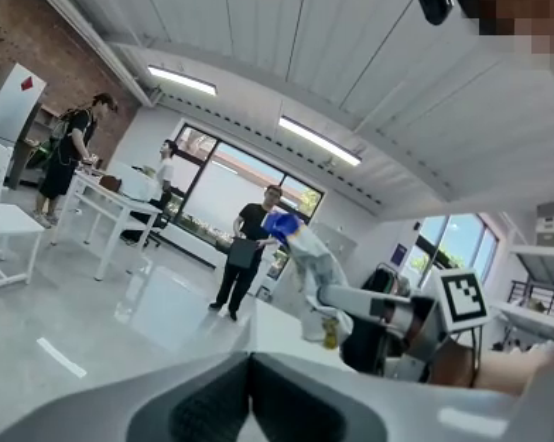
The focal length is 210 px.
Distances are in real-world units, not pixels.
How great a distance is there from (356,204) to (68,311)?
476.1cm

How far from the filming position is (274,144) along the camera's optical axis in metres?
4.252

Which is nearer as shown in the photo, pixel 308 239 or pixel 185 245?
pixel 308 239

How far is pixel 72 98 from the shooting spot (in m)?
2.329

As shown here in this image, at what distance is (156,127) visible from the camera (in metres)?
4.025

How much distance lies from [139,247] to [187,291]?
2.688 feet

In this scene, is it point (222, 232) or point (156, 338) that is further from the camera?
point (222, 232)

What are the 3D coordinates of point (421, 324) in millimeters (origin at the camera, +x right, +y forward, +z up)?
(156, 191, -103)

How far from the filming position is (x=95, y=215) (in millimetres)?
2972

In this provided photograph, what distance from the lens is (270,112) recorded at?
3307 mm

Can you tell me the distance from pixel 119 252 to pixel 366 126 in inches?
137.74

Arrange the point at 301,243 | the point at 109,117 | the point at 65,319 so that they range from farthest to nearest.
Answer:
the point at 109,117, the point at 65,319, the point at 301,243

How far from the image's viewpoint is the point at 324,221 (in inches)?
172.46

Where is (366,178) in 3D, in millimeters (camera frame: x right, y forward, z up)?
(1631, 3825, 784)

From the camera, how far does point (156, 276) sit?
227.6cm

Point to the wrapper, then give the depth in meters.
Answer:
(283, 225), 0.262 meters

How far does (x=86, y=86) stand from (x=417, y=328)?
4.685 m

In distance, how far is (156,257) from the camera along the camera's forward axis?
9.488 feet
